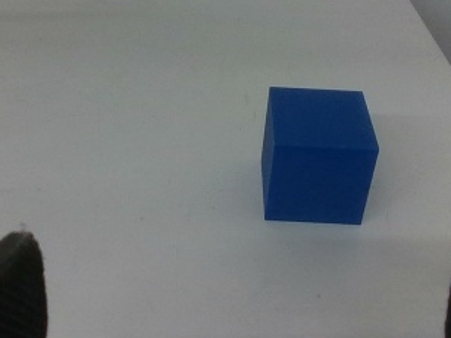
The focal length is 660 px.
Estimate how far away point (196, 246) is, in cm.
31.7
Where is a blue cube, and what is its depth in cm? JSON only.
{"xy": [319, 147], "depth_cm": 30.4}
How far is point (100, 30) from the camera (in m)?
0.494
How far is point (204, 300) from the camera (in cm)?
29.1
